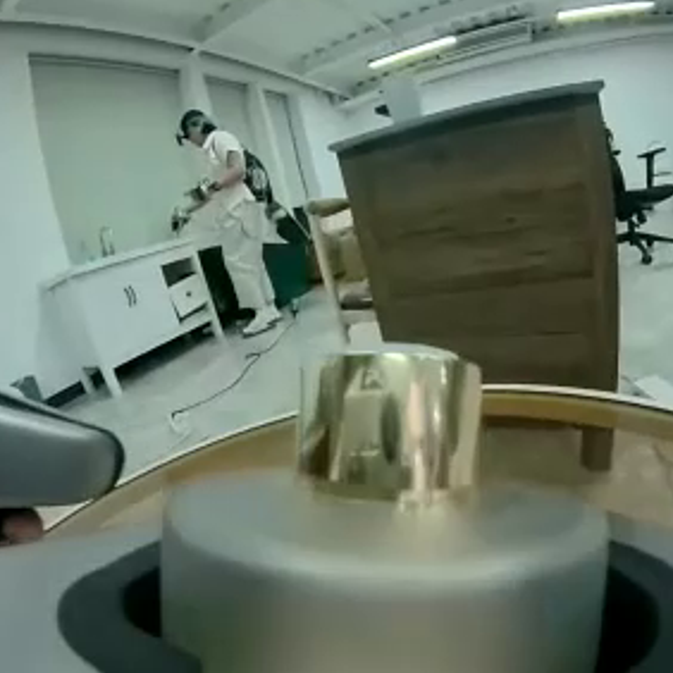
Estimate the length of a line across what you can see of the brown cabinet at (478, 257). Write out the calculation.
Actual size ≈ 45.0 cm
Endpoints: (369, 279), (613, 232)
Apparent size = √((613 - 369)² + (279 - 232)²) = 248 px
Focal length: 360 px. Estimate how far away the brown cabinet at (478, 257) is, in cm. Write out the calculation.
Distance from the camera = focal length × actual size / apparent size = 360 × 45.0 / 248 = 65.3 cm
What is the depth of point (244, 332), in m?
2.460
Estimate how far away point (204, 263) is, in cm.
270.1
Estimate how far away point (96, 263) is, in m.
1.752
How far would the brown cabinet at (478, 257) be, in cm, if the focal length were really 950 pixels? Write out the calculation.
Distance from the camera = focal length × actual size / apparent size = 950 × 45.0 / 248 = 172.4 cm
